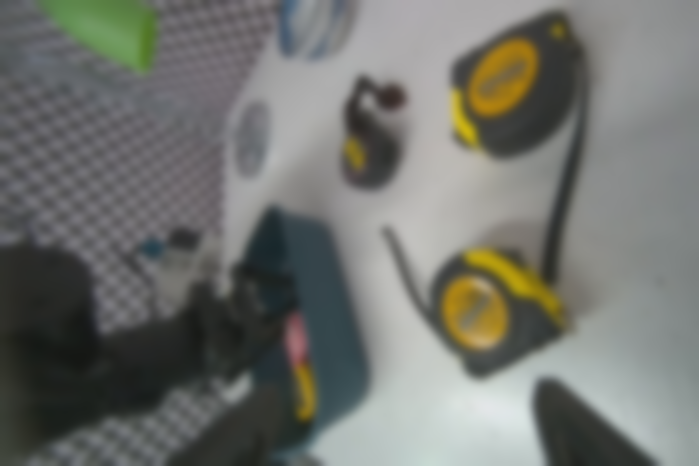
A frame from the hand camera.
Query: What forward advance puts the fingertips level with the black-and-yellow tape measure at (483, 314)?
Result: 5.5 cm
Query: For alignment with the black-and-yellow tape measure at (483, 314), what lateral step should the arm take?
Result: right by 4.9 cm
